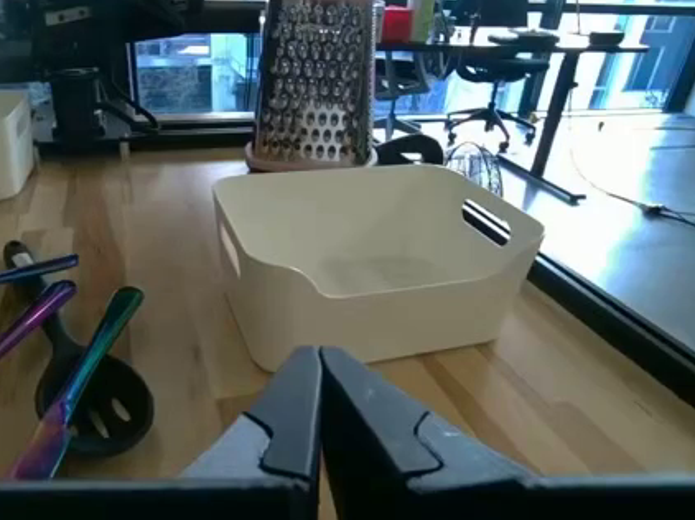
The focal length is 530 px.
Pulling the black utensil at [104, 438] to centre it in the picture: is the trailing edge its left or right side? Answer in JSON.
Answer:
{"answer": "left"}
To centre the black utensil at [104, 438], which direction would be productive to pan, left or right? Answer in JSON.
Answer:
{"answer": "left"}
